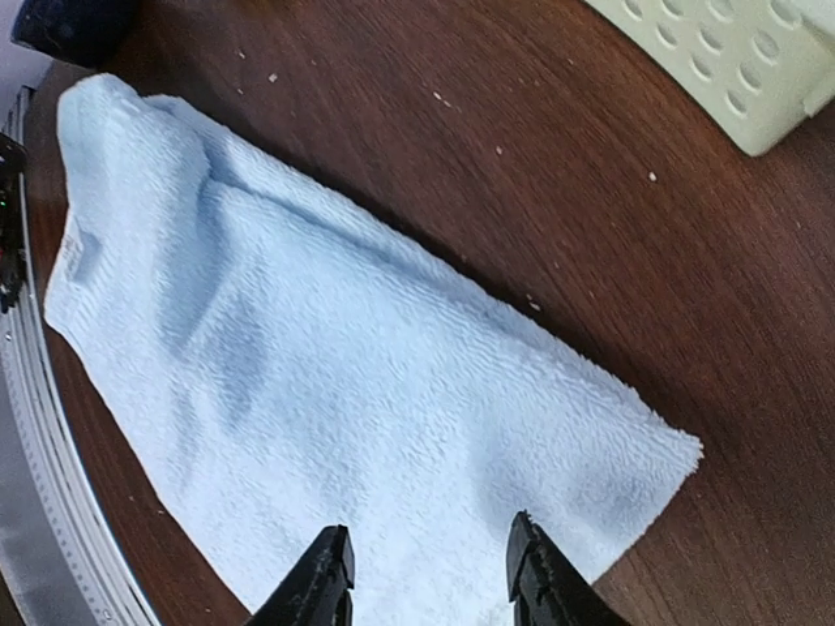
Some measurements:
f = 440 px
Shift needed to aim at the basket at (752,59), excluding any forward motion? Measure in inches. 3.0 inches right, 4.4 inches up.
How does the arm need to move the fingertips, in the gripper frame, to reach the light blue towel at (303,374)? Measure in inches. 1.8 inches left, 0.1 inches up, 2.7 inches forward.
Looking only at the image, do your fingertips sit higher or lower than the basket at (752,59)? Lower.
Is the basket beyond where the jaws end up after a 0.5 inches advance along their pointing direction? Yes.
